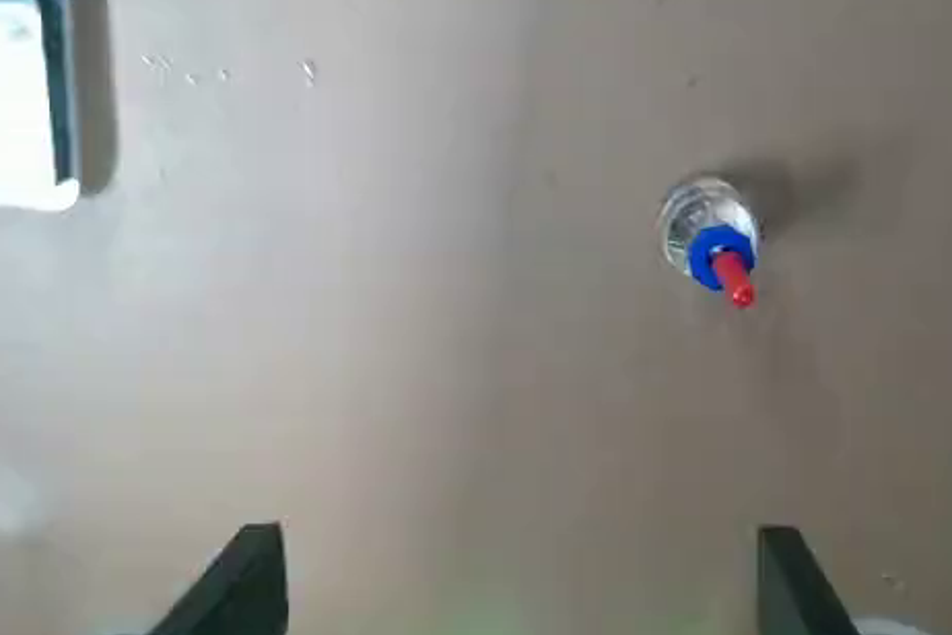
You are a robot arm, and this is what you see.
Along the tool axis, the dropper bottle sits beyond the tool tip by 28.1 cm.
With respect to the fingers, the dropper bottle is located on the right.
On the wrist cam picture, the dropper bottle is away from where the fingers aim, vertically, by 2.9 cm up.
